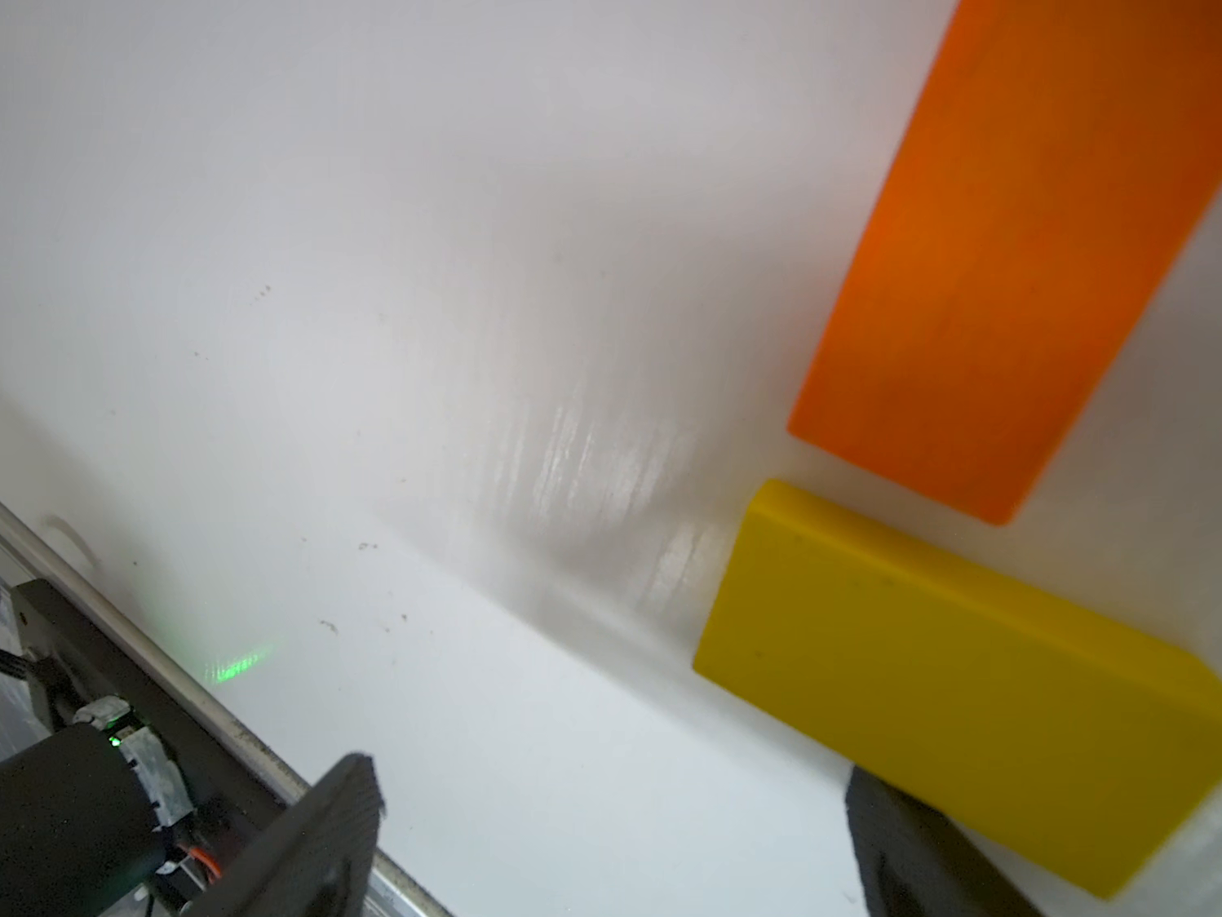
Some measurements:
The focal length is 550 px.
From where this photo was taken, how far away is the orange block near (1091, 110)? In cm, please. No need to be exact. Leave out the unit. 5
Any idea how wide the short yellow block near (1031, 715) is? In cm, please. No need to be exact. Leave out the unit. 3
